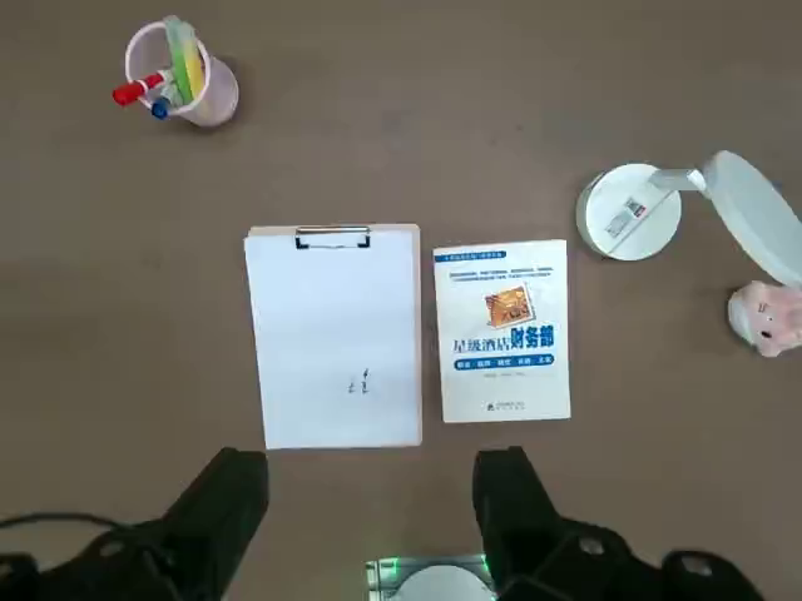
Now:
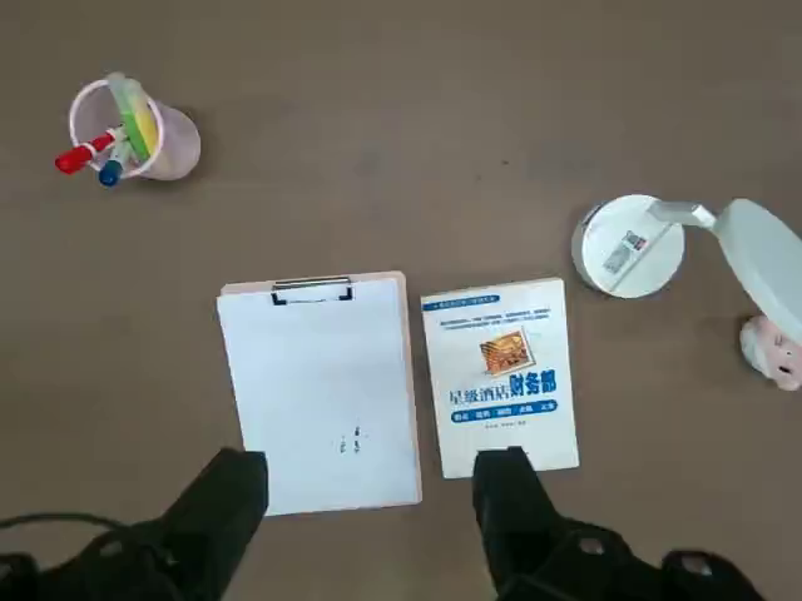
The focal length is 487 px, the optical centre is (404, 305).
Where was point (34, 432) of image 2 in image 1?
[67, 356]
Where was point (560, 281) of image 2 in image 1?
[564, 241]
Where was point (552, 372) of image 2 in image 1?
[550, 327]
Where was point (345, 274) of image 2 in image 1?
[365, 224]
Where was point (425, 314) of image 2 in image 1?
[436, 266]
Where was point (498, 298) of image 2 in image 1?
[504, 254]
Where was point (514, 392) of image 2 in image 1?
[514, 344]
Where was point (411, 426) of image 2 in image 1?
[417, 371]
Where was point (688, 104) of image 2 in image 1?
[693, 83]
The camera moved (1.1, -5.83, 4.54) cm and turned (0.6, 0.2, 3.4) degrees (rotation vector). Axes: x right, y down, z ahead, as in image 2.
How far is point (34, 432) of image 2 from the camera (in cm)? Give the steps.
Same point in image 1: (67, 356)
Lens distortion: small
With the camera's turn undone = (67, 356) rotated by (-0.6, -0.2, -3.4) degrees = (68, 381)
Shift in y = 381 - 432 = -51 px
Pixels from centre = 381 - 305 = 76 px
Depth = (focal length * move down - pixels from centre * move ahead) / shift = (487 * (-5.83) - 76 * 4.54) / (-51) = (-2839.21 - 345.04) / (-51) = -3184.25 / (-51) = 62.4 cm
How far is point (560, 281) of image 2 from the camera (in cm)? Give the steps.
Same point in image 1: (564, 241)
Lens distortion: small
With the camera's turn undone = (564, 241) rotated by (-0.6, -0.2, -3.4) degrees = (558, 237)
Shift in y = 237 - 281 = -44 px
Pixels from centre = 237 - 305 = -68 px
Depth = (focal length * move down - pixels from centre * move ahead) / shift = (487 * (-5.83) - (-68) * 4.54) / (-44) = (-2839.21 - (-308.72)) / (-44) = -2530.49 / (-44) = 57.5 cm
